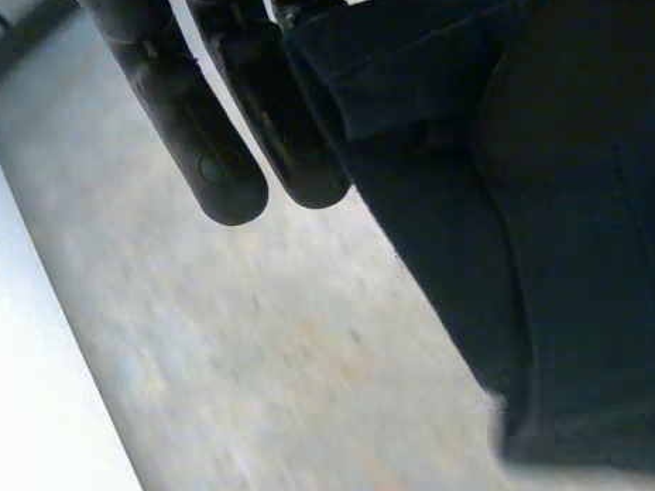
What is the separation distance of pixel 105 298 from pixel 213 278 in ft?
0.62

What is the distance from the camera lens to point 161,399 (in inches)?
28.97

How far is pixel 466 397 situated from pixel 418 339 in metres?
0.08

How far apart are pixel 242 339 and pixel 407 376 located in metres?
0.22

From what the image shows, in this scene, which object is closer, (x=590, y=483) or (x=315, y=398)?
(x=590, y=483)

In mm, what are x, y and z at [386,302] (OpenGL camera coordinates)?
(68, -65, -638)

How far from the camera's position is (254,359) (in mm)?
693

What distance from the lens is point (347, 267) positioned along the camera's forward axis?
0.68 meters

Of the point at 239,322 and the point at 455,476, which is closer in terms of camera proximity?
the point at 455,476

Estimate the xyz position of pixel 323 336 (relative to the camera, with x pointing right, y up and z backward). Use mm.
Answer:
(-3, -106, -660)

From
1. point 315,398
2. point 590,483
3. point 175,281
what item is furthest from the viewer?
point 175,281

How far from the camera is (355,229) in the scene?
69.3 cm

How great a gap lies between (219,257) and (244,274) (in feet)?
0.18

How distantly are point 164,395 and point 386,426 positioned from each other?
0.31m

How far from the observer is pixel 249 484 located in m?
0.64

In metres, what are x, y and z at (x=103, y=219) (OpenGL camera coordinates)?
(-0.351, 0.042, -0.904)

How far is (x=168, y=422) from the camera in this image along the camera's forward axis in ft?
2.36

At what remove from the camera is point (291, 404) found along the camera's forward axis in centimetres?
64.8

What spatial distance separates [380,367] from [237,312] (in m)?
0.21

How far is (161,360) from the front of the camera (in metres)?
0.76

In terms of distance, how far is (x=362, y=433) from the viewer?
596mm

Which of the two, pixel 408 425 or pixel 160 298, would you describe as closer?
pixel 408 425

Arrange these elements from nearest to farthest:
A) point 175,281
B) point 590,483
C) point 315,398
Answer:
1. point 590,483
2. point 315,398
3. point 175,281
